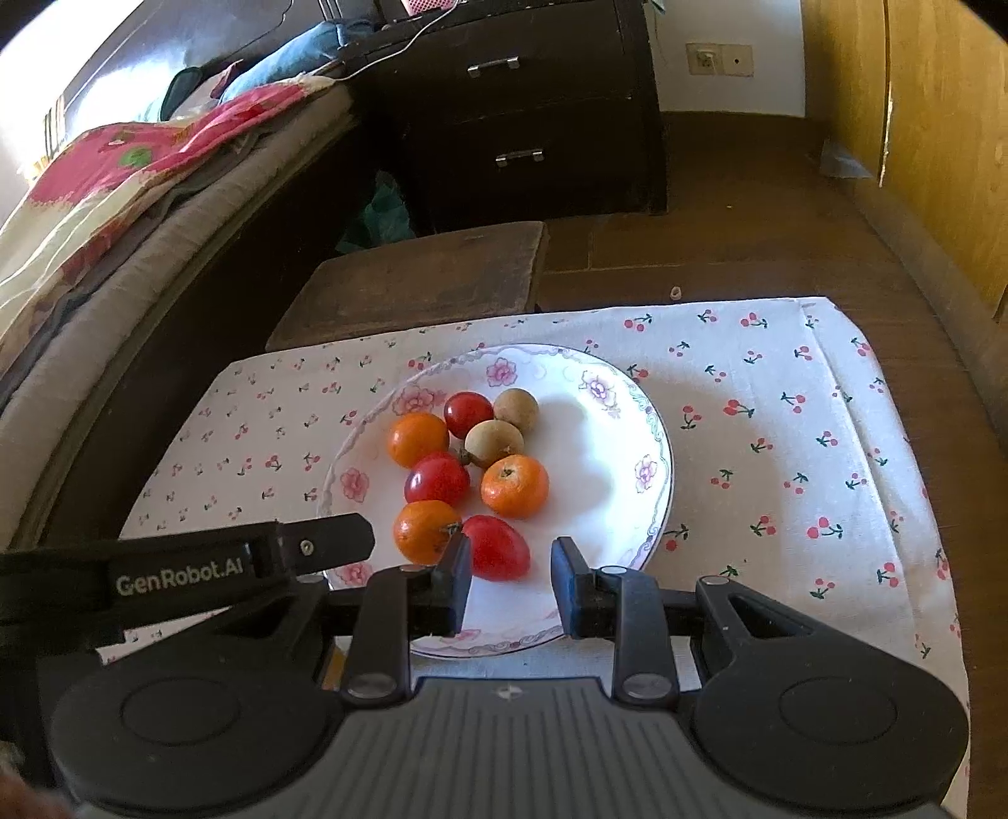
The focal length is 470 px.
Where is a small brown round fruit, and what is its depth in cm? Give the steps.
Position in the image: (491, 441)
Endpoints: (464, 453), (518, 430)
Apparent size = √((518 − 464)² + (453 − 430)²) = 59 px
Physical size ≈ 3.2 cm
Depth = focal length × physical size ÷ apparent size = 470 × 3.2 ÷ 59 = 25.5 cm
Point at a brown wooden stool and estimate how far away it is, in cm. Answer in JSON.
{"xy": [481, 271], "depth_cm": 40.9}
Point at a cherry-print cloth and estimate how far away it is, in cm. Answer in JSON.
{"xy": [799, 493], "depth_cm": 20.9}
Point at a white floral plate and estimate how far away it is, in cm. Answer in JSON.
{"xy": [600, 439], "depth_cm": 25.3}
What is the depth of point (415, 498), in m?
0.24
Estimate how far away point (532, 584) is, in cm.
21.5
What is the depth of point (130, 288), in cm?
35.4
